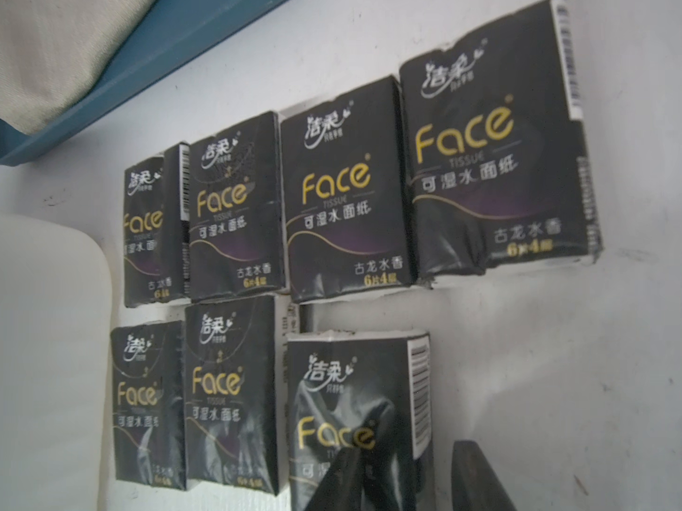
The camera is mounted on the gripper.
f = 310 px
Query: Would the horizontal pixel coordinate of the centre be larger than that of the blue tray at pixel x=181, y=8?
A. yes B. no
Result: A. yes
Query: A vertical line starts at the photo's centre and slides sideways. To cross the blue tray at pixel x=181, y=8 before reaching a side edge, which way should it slide, right or left?
A. right B. left
Result: B. left
